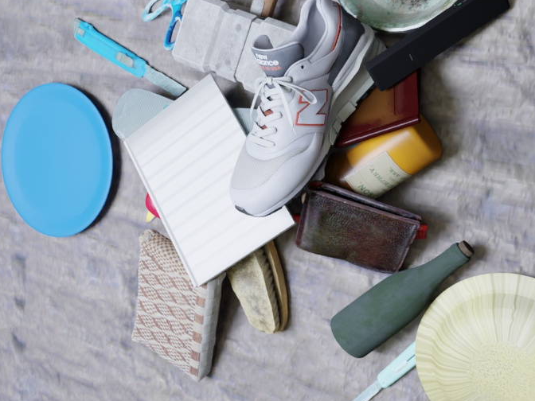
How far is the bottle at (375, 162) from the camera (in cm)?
78.8
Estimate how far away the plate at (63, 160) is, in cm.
107.0
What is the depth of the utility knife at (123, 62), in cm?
99.7
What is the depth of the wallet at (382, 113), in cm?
76.3
